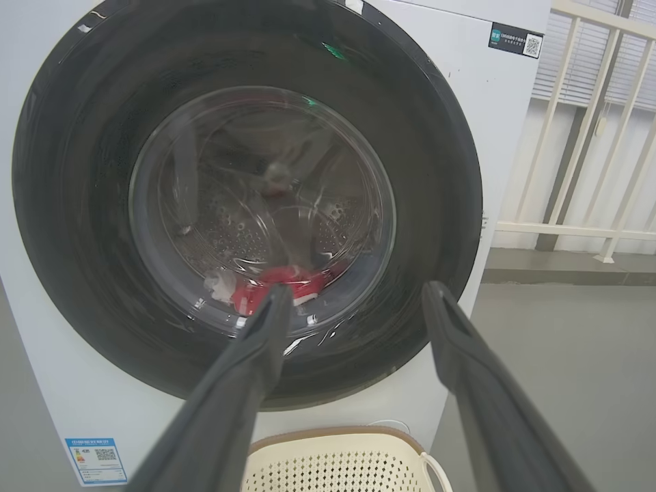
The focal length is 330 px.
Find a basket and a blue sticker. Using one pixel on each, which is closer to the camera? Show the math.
Basket: at (367, 458), depth ≈ 55.2 cm
Blue sticker: at (93, 452), depth ≈ 48.1 cm
Compare the depths: 48.1 < 55.2
Closer to the camera: blue sticker
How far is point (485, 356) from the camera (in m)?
0.07
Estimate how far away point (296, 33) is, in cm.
28.5
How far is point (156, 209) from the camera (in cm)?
39.4
